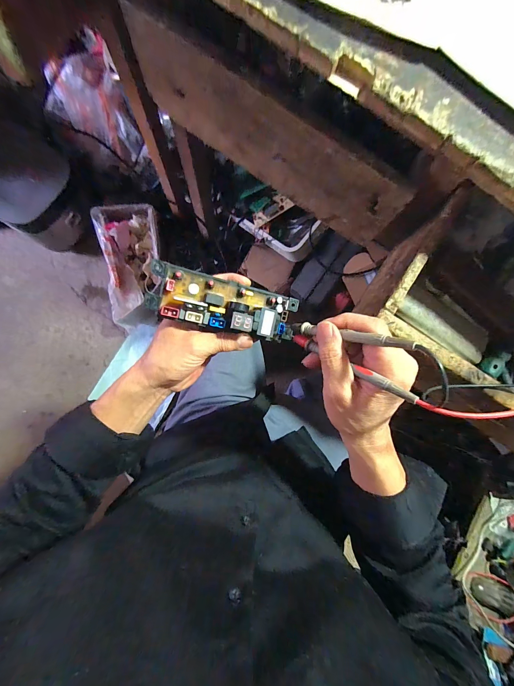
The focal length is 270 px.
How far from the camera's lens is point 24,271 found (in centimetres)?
100.6

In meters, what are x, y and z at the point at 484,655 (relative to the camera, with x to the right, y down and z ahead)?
(0.425, 0.581, 0.511)

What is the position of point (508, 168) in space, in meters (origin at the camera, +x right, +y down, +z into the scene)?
(0.220, -0.153, 0.240)

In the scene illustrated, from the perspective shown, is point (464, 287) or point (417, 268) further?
point (464, 287)

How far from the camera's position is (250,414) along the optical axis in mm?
464

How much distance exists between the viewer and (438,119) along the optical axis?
23.8 cm

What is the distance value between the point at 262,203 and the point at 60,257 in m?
0.79

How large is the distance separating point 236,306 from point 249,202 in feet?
1.93

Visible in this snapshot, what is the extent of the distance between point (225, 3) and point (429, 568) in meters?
0.57

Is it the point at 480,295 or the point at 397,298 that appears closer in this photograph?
the point at 397,298

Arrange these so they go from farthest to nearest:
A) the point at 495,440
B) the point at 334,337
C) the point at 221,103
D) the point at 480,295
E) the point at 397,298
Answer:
the point at 495,440 > the point at 480,295 > the point at 221,103 > the point at 397,298 > the point at 334,337

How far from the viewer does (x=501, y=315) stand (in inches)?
15.78

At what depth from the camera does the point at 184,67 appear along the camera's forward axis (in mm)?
343

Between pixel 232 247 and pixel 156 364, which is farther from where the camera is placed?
pixel 232 247

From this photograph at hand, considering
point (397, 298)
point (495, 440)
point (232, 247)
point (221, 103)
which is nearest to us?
point (397, 298)

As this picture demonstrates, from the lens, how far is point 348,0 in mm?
236

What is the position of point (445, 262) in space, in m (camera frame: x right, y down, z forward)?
(0.273, -0.116, 0.396)

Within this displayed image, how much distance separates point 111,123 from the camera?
32.87 inches

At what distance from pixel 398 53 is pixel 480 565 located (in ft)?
2.89

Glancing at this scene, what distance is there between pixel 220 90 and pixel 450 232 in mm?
356

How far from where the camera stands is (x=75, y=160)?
0.84 metres

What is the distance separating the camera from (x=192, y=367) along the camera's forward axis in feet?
0.95

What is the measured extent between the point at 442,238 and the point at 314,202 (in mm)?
188
